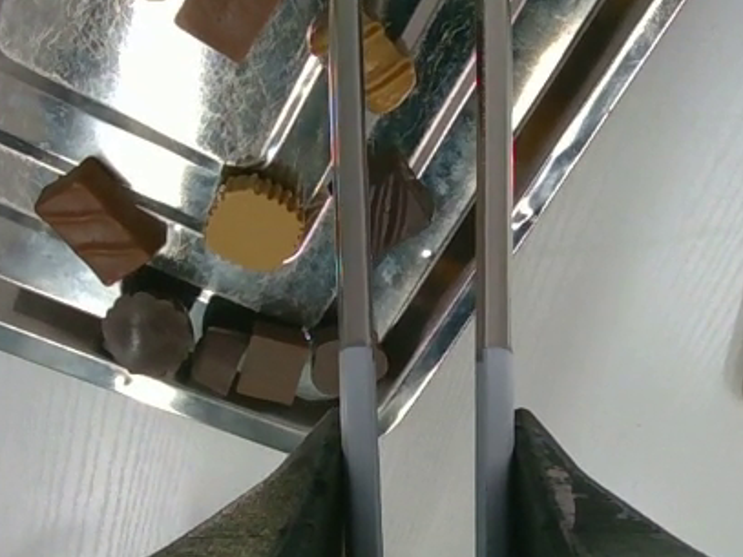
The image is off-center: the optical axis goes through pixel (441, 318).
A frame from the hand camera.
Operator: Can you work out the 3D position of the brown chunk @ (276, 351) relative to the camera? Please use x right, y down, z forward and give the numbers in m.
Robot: (-0.056, 0.011, 0.267)
